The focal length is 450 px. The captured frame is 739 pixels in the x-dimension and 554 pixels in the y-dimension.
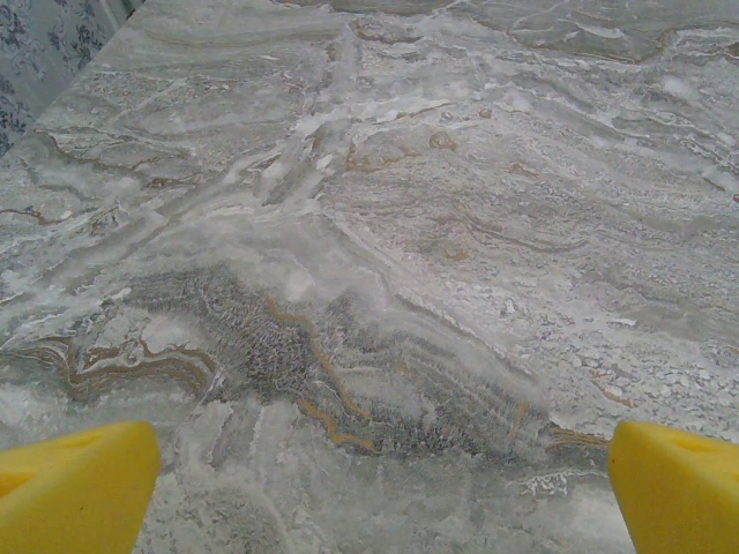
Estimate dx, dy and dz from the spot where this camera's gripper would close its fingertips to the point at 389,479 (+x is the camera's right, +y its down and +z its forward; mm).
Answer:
(3, 27, 45)

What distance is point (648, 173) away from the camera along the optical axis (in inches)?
8.33

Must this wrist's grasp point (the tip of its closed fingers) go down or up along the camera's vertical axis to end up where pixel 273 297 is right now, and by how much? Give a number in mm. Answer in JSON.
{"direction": "up", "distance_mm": 27}

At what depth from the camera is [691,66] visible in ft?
0.86

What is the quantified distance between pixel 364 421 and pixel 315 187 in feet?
0.38

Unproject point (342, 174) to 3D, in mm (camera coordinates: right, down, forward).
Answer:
(-16, -50, 221)

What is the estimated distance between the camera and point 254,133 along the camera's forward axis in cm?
24.5

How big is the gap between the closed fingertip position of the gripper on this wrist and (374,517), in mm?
53

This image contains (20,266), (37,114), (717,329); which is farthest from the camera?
(37,114)

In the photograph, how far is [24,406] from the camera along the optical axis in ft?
0.52

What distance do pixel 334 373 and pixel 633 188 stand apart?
15.9cm

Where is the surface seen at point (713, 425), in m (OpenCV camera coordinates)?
(0.108, 0.047, 0.143)

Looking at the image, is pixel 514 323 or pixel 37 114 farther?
pixel 37 114

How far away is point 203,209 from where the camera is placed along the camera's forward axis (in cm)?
21.1

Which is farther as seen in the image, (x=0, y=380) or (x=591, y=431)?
(x=0, y=380)

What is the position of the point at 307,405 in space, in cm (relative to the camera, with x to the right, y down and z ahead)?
(-2.3, 4.3, 15.3)

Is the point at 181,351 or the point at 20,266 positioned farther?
the point at 20,266

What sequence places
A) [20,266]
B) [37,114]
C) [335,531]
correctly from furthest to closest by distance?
1. [37,114]
2. [20,266]
3. [335,531]

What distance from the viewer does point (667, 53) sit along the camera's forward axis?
0.892ft

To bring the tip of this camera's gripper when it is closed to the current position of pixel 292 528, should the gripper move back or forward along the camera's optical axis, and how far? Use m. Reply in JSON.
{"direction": "forward", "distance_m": 0.039}

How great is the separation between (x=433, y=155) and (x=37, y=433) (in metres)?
0.20

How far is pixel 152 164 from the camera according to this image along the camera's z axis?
0.23m

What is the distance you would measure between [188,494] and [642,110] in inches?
10.82

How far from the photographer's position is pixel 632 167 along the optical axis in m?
0.21

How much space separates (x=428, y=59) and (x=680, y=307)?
202mm

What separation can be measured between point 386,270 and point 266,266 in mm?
50

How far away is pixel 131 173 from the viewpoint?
23.0 centimetres
